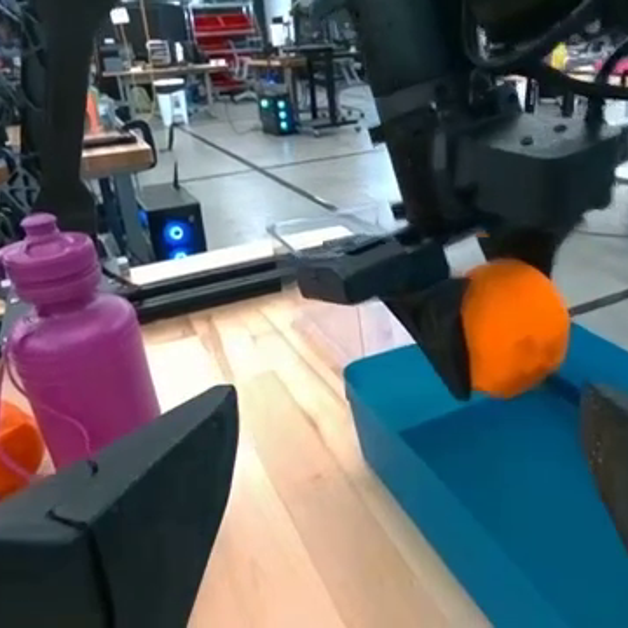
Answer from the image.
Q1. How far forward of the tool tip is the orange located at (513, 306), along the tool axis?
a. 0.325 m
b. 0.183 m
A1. b

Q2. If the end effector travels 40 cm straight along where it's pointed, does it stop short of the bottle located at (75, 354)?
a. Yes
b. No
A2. b

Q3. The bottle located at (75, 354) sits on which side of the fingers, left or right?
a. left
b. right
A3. a

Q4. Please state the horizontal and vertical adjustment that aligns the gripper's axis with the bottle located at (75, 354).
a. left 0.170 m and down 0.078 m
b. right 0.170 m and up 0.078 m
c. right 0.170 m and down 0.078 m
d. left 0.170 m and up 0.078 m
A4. a

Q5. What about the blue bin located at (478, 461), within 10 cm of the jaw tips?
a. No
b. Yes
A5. a

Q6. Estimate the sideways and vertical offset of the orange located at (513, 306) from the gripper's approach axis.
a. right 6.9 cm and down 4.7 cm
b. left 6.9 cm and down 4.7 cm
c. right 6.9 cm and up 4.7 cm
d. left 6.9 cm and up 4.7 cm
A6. a

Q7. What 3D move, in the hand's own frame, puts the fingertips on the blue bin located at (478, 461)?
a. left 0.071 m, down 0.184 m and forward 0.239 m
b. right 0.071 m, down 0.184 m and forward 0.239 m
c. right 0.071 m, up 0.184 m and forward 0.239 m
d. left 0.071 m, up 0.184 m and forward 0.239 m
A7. b

